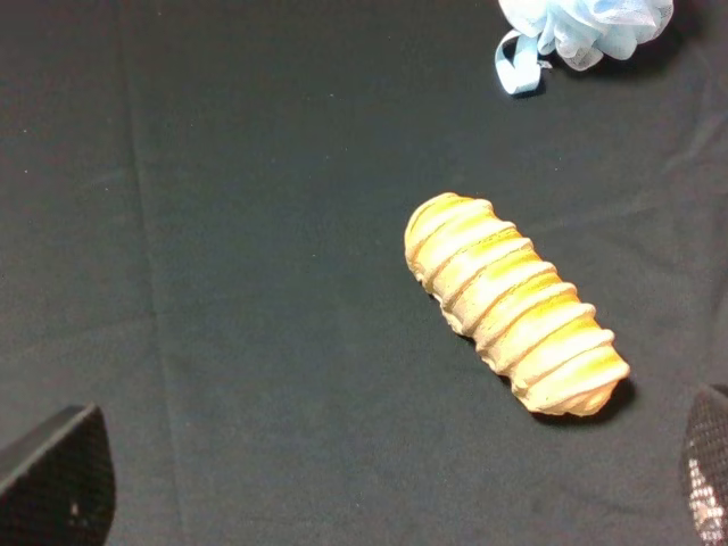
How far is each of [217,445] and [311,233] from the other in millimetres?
139

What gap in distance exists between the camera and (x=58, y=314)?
0.396m

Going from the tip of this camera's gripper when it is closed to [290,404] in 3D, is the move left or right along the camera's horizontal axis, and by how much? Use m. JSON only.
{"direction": "left", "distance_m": 0.047}

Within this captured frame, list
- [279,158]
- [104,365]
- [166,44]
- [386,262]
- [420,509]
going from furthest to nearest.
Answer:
[166,44] → [279,158] → [386,262] → [104,365] → [420,509]

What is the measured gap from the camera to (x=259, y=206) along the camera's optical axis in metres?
0.437

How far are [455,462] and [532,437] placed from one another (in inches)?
1.70

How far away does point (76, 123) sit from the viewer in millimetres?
471

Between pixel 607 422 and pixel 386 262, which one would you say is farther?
pixel 386 262

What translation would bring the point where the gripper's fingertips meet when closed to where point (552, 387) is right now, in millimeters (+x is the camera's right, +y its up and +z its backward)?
(86, -25, -220)

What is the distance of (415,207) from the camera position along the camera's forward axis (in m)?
0.438

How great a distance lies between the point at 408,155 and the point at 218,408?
207 millimetres

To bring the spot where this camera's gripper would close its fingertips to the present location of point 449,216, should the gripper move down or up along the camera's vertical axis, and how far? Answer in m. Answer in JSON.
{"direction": "up", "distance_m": 0.064}

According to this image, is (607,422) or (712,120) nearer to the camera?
(607,422)

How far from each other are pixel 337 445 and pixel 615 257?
20.3cm

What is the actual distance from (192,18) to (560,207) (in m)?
0.311

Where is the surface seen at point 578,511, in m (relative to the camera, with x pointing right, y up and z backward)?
(0.102, -0.116, -0.342)

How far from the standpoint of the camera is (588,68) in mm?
504

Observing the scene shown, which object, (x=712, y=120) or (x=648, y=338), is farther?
(x=712, y=120)

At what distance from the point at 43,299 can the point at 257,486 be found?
0.555 feet

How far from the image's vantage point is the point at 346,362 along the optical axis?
0.382 m

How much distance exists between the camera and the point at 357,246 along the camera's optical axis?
422mm

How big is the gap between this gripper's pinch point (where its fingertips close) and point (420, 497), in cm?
23.6

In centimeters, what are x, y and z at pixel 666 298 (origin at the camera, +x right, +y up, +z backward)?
(17.2, -1.3, -40.6)

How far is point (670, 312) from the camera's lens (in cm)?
40.1

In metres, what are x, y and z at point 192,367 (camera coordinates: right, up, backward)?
(-0.098, -0.050, -0.380)

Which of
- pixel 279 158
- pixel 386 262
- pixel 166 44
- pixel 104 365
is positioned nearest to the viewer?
pixel 104 365

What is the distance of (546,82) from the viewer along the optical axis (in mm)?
497
